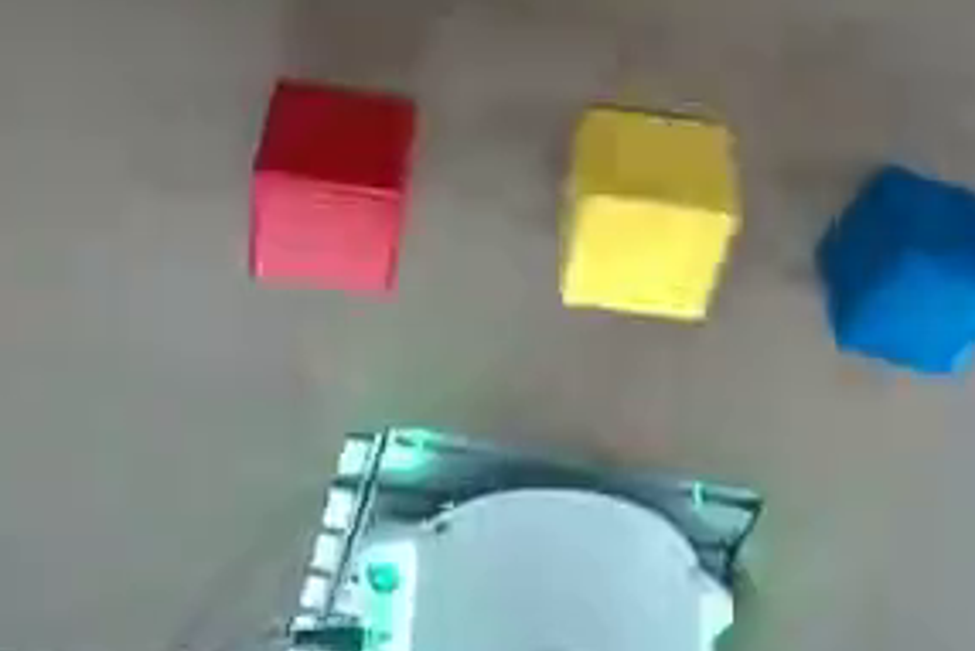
the red cube @ (335, 189) breadth	4.9 cm
the red cube @ (335, 189) depth estimate	41.3 cm
